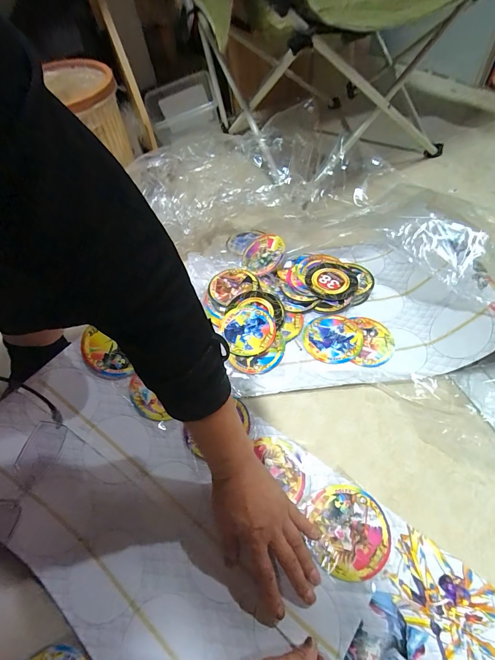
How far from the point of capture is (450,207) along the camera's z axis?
65.3 centimetres

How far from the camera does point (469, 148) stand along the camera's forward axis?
0.888 metres

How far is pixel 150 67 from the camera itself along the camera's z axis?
3.670ft

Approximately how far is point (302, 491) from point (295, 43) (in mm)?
736

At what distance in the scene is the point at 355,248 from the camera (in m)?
0.684

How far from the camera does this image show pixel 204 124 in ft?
3.465

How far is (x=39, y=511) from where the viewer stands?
41.7 centimetres

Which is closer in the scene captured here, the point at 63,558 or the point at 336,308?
the point at 63,558

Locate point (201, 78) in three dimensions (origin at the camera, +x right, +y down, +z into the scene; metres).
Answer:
(-0.132, -0.728, 0.939)

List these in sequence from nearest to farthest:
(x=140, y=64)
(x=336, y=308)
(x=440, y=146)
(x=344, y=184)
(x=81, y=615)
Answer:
(x=81, y=615)
(x=336, y=308)
(x=344, y=184)
(x=440, y=146)
(x=140, y=64)

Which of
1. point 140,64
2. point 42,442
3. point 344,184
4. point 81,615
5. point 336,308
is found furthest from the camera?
point 140,64

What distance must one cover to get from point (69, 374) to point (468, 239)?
654 mm

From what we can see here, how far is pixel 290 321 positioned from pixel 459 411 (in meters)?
0.286

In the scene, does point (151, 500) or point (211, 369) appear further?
point (151, 500)

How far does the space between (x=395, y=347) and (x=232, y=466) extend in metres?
0.341

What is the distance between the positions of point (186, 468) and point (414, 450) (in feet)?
1.036

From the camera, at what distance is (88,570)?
392mm

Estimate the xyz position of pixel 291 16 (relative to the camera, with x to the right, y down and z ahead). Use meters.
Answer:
(0.071, -0.509, 0.526)

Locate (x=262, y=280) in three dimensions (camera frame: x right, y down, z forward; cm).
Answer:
(2.9, -9.6, 63.2)

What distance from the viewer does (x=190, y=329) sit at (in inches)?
12.04

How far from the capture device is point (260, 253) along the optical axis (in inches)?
26.47

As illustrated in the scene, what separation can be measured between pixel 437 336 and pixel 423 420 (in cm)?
14.2

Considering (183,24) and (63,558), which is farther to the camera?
(183,24)
